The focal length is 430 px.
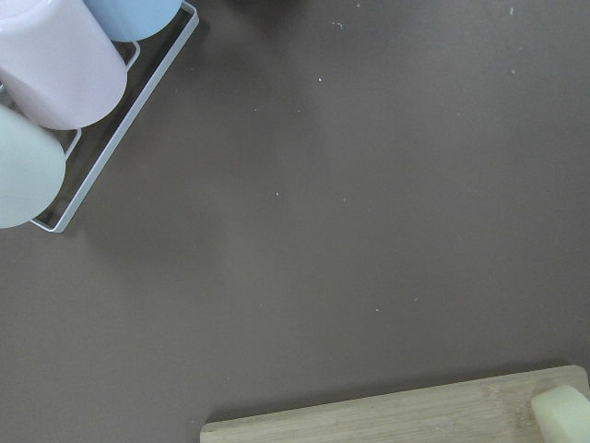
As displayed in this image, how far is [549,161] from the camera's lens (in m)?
0.409

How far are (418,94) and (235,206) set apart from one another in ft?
0.665

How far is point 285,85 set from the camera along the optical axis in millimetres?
402

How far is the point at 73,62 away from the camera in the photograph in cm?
26.8

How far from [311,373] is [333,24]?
32.5 centimetres

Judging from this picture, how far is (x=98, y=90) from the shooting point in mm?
293

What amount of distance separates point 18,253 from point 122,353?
12.7 cm

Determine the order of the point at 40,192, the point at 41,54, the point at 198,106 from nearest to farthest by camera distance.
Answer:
the point at 41,54, the point at 40,192, the point at 198,106

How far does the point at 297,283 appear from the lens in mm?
386

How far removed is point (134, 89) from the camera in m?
0.391

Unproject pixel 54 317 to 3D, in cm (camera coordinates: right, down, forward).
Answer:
(-20.9, 8.1, 37.2)

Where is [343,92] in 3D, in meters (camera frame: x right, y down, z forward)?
(0.045, -0.124, 0.405)

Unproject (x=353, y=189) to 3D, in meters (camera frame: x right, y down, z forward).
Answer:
(0.054, -0.032, 0.397)

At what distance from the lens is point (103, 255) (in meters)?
0.379

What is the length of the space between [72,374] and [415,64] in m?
0.419

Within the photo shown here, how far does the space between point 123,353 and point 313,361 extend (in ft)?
0.543

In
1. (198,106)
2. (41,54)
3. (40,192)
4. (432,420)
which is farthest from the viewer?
(198,106)

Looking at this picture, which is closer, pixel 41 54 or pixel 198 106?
pixel 41 54

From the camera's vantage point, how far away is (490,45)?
417mm

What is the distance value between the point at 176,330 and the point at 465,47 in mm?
379

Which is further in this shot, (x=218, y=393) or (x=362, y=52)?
(x=362, y=52)

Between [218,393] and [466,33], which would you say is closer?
[218,393]

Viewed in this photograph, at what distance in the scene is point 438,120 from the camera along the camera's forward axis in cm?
40.7
